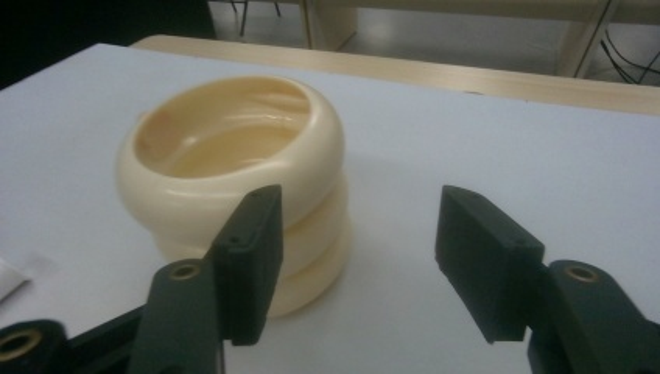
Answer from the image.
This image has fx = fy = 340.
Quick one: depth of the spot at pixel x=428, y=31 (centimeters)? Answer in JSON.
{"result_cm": 215}
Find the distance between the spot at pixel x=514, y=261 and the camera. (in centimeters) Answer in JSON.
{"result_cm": 7}
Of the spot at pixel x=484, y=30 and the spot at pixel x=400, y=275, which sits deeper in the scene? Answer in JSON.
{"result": "spot at pixel x=484, y=30"}
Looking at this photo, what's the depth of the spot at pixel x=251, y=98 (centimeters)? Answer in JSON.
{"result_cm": 18}
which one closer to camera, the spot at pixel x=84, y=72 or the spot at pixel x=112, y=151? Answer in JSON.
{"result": "spot at pixel x=112, y=151"}
